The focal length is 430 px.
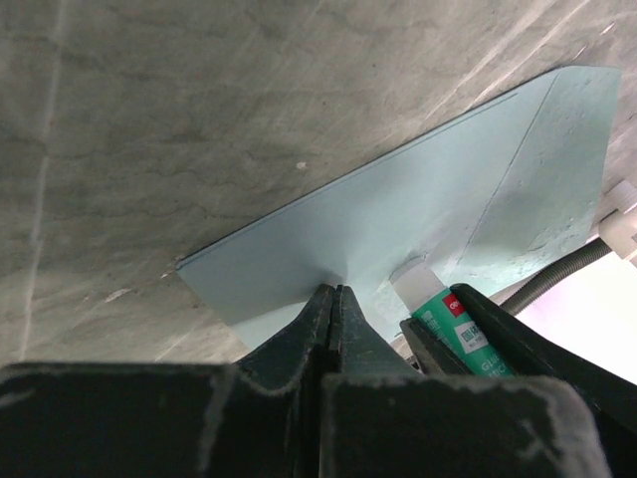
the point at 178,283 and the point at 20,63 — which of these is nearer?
the point at 20,63

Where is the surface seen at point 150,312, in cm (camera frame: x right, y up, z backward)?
(-3.8, -1.7, -10.2)

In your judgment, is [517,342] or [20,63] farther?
[517,342]

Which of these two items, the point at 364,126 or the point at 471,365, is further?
the point at 471,365

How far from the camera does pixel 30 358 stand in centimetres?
9.2

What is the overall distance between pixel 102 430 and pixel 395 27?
6.8 cm

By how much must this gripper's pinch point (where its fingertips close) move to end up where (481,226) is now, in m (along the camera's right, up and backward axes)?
(0.068, 0.024, -0.041)

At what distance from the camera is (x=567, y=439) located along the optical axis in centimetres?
2.9

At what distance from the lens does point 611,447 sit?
12.5cm

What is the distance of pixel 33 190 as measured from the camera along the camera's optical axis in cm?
6.1

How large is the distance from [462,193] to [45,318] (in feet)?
0.400

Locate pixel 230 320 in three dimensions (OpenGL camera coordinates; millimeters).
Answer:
(-25, -24, -127)

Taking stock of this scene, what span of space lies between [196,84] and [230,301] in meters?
0.069

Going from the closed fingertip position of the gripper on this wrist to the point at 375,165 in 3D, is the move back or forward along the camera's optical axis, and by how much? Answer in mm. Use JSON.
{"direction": "back", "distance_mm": 48}

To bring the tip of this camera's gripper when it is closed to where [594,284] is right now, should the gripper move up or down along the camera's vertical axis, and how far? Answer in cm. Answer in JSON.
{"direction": "down", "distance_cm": 6.6}

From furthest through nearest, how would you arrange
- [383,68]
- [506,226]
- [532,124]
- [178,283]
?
[506,226], [532,124], [178,283], [383,68]

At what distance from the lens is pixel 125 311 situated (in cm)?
9.6

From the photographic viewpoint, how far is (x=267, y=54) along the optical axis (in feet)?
0.203

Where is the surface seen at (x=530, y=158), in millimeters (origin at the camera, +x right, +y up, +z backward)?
(79, 30, -152)

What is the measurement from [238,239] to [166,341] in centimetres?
4.3

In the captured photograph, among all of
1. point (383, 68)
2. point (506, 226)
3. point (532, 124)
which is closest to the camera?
point (383, 68)

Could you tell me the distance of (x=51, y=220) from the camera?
6.6 cm

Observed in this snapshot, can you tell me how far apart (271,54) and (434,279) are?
0.432 feet

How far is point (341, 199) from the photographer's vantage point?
0.105 meters

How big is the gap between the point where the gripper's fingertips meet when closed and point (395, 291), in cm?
4.3

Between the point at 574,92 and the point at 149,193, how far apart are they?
0.415 ft

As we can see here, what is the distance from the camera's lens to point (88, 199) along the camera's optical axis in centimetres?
6.6
